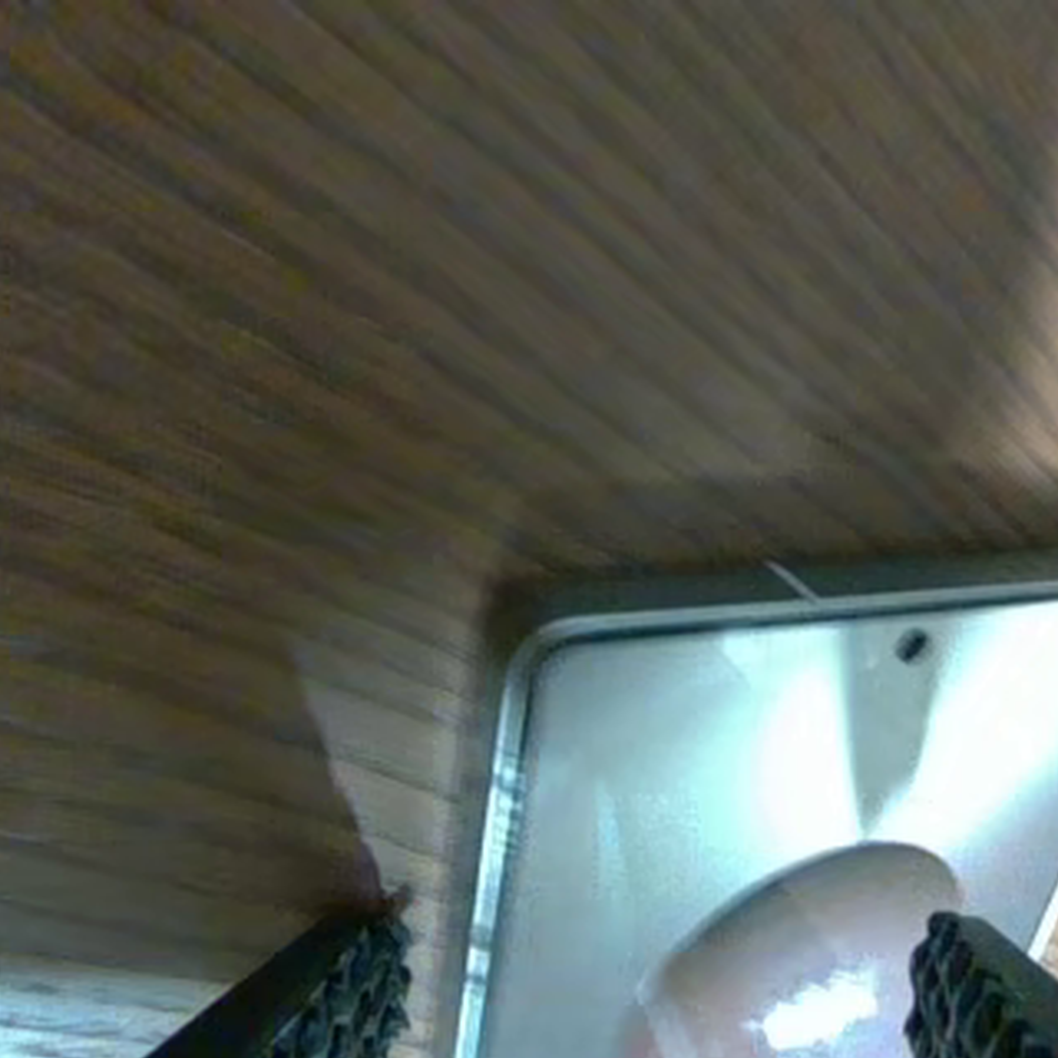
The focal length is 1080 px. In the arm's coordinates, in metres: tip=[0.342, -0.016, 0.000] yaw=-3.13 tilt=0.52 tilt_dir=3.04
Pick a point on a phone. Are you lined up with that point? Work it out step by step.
Phone: at (765, 715)
Going straight down, the gripper lands at: (606, 924)
Error right in the image ≈ 0.015 m
Error up in the image ≈ 0.020 m
Image right, in the arm's axes = (cos(yaw), sin(yaw)) = (cos(-3.13), sin(-3.13)) = (-1.000, -0.012)
Image up, in the arm's axes = (-sin(yaw), cos(yaw)) = (0.012, -1.000)
Move = error right * image right + error up * image up = 0.015 * (-1.000, -0.012) + 0.020 * (0.012, -1.000) = (-0.015, -0.020) m
Goal = tip + move = (0.342, -0.016) + (-0.015, -0.020) = (0.327, -0.036) m
Distance to move = sqrt((-0.015)^2 + (-0.020)^2) = 0.025 m
Lined up (within 0.02 m)? 0.025 >= 0.02, so no
